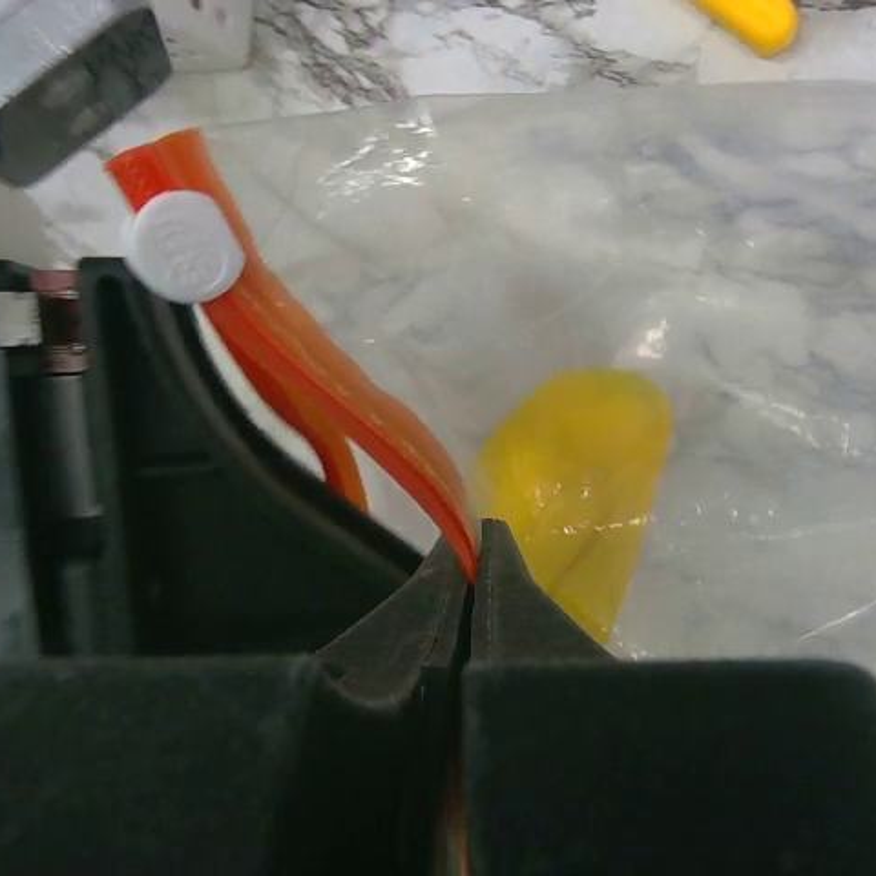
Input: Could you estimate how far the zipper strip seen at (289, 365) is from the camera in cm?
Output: 11.1 centimeters
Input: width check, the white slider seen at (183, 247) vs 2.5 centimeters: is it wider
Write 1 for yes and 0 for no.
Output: 0
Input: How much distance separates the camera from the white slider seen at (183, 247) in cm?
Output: 10.0 centimeters
